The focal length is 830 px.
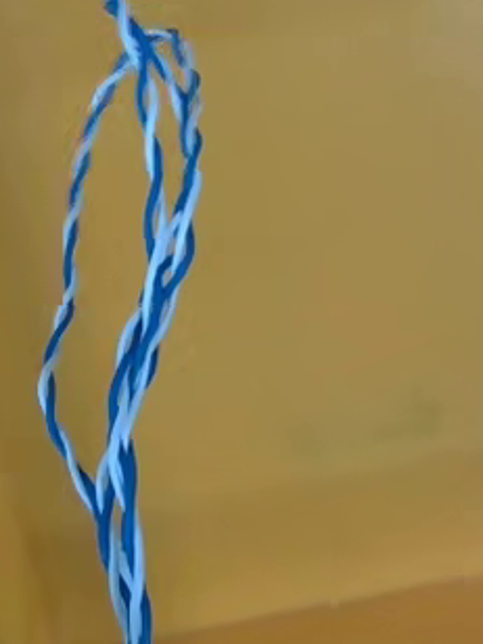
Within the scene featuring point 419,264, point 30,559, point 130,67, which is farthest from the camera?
point 30,559

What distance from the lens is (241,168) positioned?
10.08 inches

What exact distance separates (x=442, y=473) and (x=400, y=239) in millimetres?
84

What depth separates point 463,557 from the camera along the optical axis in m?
0.303

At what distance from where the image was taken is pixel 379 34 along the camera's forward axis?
248mm

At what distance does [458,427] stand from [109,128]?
0.152 meters

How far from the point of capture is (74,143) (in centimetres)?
25.0

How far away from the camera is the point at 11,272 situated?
0.260 metres

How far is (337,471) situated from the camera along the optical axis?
289 millimetres

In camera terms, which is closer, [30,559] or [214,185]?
[214,185]

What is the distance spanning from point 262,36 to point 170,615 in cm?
20.3

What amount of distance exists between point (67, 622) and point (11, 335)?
112 millimetres

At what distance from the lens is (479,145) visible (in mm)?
260

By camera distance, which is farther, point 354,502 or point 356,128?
point 354,502

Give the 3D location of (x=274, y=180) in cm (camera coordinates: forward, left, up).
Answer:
(25.8, -1.0, 4.4)

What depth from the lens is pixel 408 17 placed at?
0.247 meters

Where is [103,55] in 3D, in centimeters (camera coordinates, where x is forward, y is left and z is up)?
(24.2, 4.1, 8.0)

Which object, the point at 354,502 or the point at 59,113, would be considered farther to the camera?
the point at 354,502

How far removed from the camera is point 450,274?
0.272 meters

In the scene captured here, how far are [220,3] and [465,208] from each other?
0.322 feet

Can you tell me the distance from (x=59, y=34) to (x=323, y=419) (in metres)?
0.150

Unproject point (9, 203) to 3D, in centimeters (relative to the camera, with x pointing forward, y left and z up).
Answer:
(25.3, 7.3, 3.7)

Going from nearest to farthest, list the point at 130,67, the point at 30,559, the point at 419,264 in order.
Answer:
the point at 130,67
the point at 419,264
the point at 30,559
